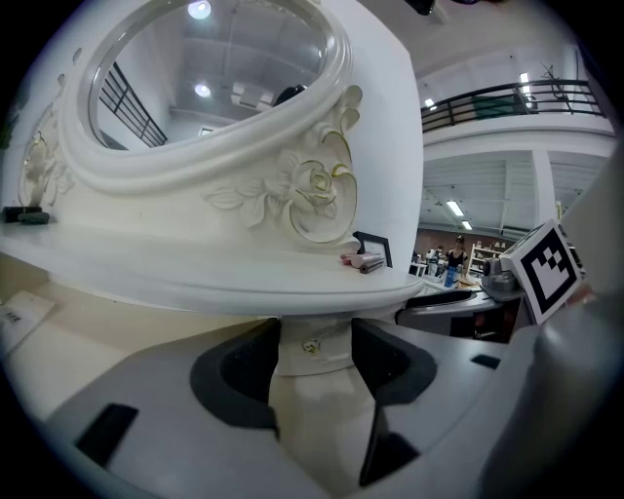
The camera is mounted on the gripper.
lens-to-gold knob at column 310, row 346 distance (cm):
9.8
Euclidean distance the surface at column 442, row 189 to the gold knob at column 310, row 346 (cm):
416.2
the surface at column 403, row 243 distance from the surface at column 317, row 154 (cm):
35.5
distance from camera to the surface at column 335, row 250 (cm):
23.4
